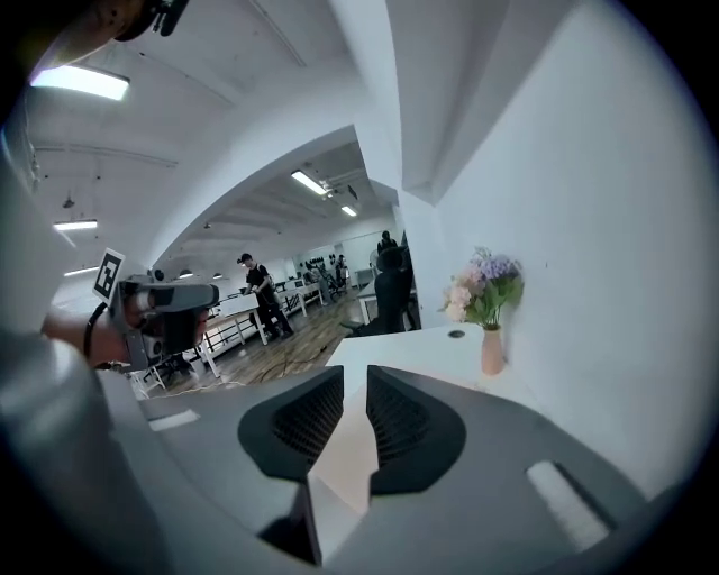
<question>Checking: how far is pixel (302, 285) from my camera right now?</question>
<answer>Roughly 475.0 centimeters</answer>
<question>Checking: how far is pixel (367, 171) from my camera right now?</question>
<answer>Roughly 97.1 centimeters</answer>
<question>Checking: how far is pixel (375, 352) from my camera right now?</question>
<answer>Roughly 64.2 centimeters</answer>
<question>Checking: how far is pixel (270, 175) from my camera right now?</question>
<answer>Roughly 140.1 centimeters</answer>
